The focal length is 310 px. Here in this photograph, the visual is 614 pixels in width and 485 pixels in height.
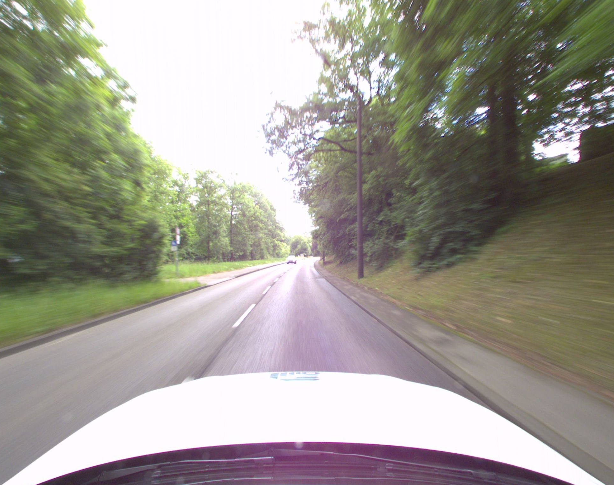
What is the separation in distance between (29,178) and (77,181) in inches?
49.7

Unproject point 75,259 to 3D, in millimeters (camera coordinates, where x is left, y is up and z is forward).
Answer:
(8698, -619, 11046)

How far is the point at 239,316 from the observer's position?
788 cm

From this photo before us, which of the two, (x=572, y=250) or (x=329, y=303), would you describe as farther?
(x=329, y=303)

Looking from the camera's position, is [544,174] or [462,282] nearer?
[462,282]

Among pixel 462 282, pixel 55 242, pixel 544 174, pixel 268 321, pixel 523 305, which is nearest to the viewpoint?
pixel 523 305

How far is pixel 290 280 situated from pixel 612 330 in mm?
16798

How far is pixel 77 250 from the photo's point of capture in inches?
391

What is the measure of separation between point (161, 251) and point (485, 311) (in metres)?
13.1

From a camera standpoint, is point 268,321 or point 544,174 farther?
point 544,174

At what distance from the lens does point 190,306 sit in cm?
964

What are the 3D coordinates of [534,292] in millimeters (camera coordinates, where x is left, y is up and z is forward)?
(-4242, -927, 5978)

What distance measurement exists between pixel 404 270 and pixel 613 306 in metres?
8.70

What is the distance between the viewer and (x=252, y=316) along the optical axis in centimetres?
777

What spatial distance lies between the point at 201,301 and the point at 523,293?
30.2 feet

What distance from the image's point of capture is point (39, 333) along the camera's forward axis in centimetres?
549

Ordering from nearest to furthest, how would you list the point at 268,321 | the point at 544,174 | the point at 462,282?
the point at 268,321
the point at 462,282
the point at 544,174

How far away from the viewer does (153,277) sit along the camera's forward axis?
1360cm

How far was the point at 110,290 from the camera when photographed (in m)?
8.42

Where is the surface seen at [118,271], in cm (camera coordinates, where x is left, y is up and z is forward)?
(735, -113, 1150)

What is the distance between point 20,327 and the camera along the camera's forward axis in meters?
5.34

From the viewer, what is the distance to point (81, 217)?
8.99 metres

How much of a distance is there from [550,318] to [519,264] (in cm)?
268
